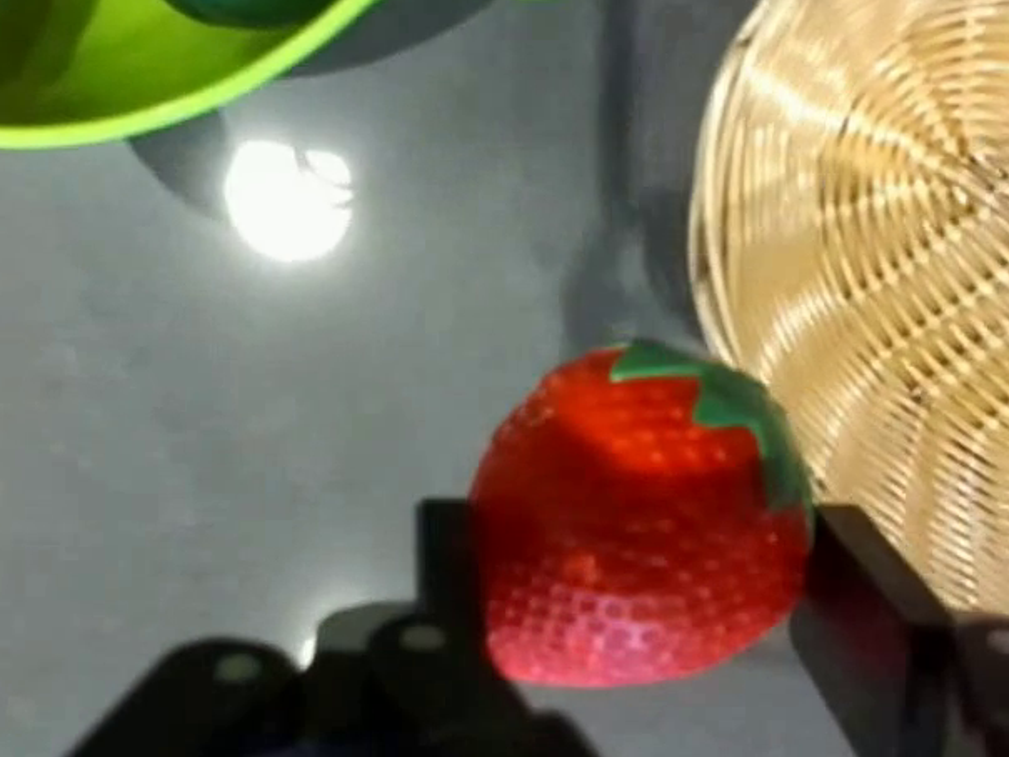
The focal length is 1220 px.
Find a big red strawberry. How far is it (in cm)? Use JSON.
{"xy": [644, 484], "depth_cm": 14.8}
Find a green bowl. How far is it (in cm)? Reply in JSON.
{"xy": [65, 64], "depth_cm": 24.5}
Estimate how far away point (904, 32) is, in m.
0.277
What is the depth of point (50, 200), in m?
0.308
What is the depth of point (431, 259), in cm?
31.1
